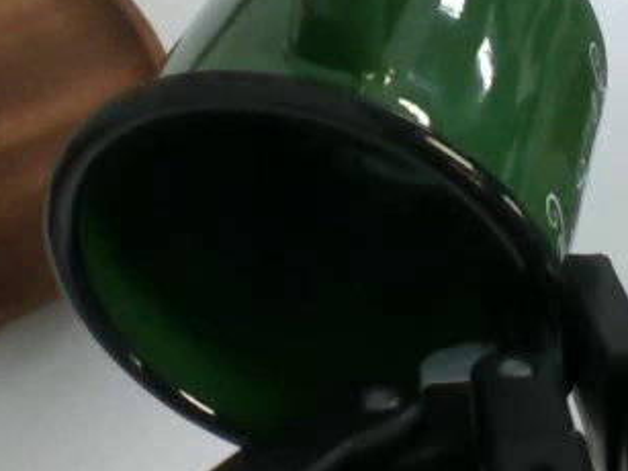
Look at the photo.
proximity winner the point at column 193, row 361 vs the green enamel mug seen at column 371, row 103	the green enamel mug seen at column 371, row 103
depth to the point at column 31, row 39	394 millimetres
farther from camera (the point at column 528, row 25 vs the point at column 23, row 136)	the point at column 23, row 136
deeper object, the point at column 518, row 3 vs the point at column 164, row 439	the point at column 164, row 439
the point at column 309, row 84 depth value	167 millimetres
